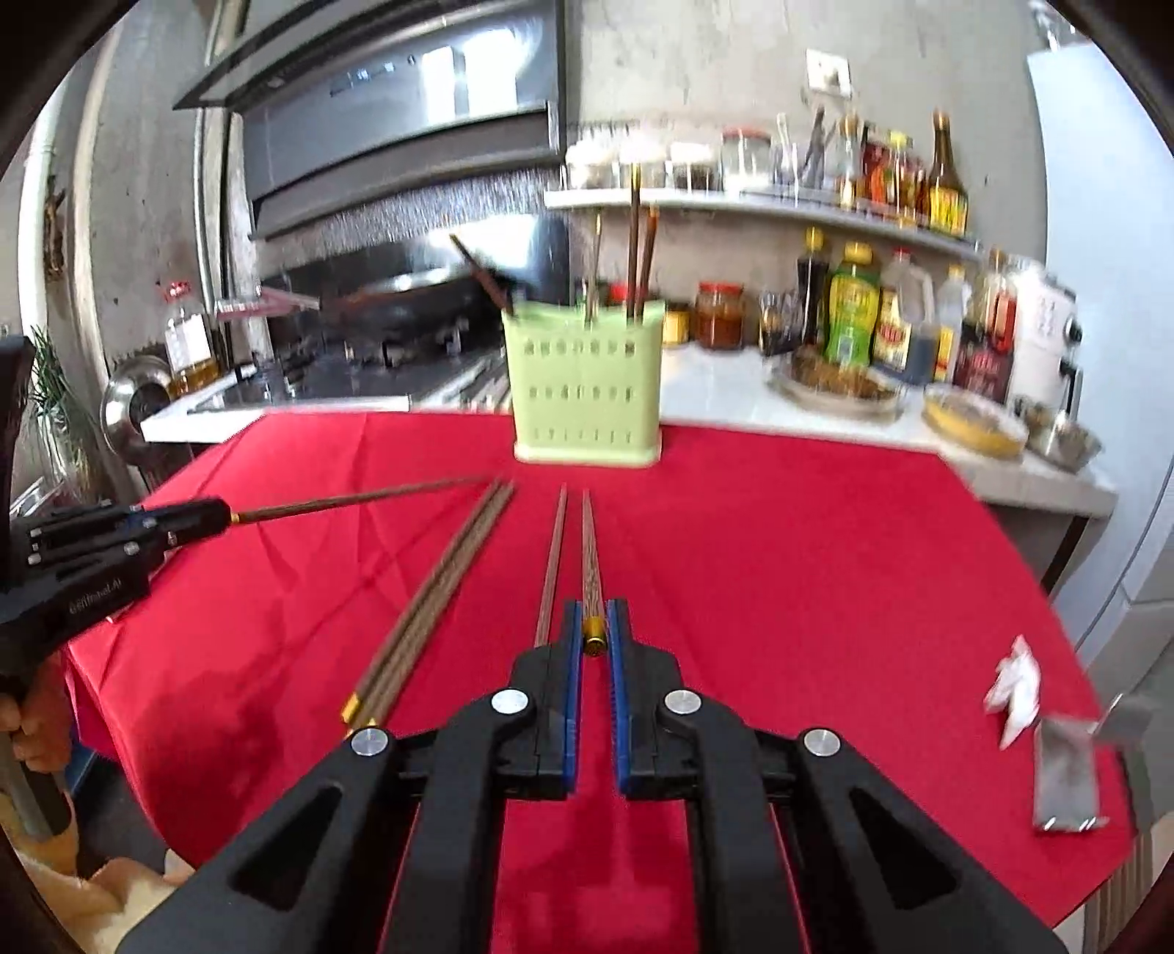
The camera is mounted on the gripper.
**If someone blew on the red cloth at (x=841, y=588) from the side facing away from the middle of the photo, which way would it drift in the image, right or left?**
left

**If the red cloth at (x=841, y=588) were pushed directly away from the centre of the photo, which way would it move in the image, right or left?**
right

